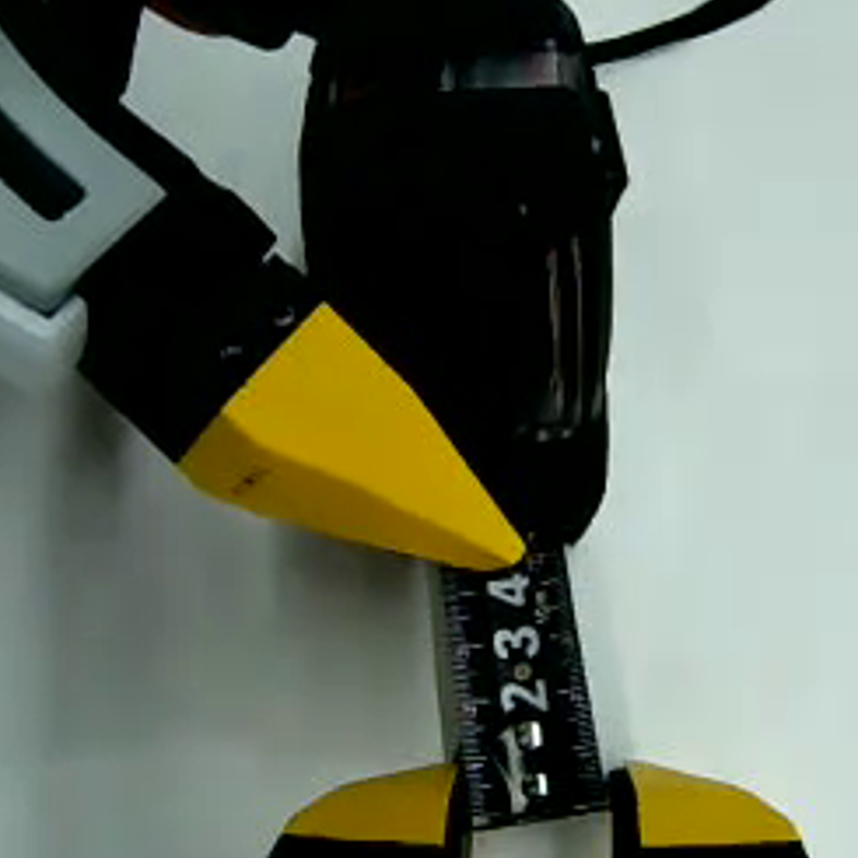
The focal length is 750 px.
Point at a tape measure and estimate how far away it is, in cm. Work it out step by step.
Location: (509, 639)
Endpoints: (441, 703), (583, 678)
Apparent size = sqrt((583 - 441)**2 + (703 - 678)**2) = 144 px
Real size ~ 2.3 cm
Depth = focal length * real size / apparent size = 750 * 2.3 / 144 = 12.0 cm
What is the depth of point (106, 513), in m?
0.152
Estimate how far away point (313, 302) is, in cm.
9.3
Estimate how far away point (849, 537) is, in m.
0.147
